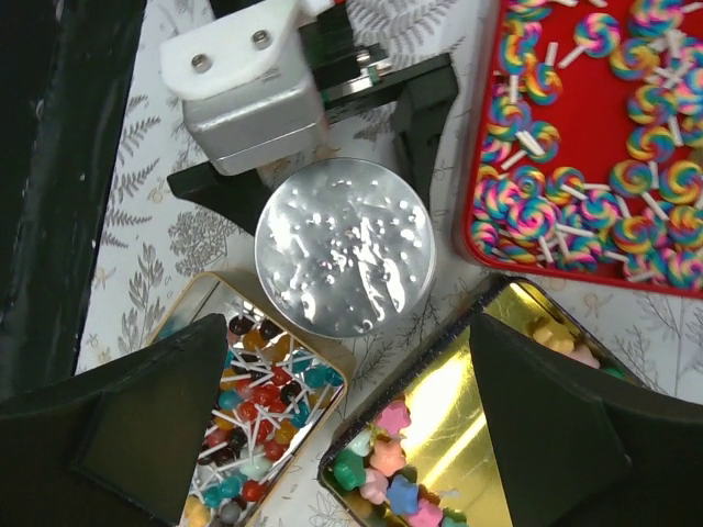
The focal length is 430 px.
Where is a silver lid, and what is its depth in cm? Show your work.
Position in the image: (345, 240)
Endpoints: (258, 272), (431, 223)
Span in pixels = sqrt((431 - 258)**2 + (272 - 223)**2) = 180 px
True span ~ 8.2 cm
Distance from the camera = focal length * true span / span in pixels = 430 * 8.2 / 180 = 19.6 cm
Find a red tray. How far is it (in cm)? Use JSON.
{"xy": [591, 121], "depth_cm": 27.6}
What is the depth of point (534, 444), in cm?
9.6
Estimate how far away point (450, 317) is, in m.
0.288
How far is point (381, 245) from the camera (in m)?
0.196
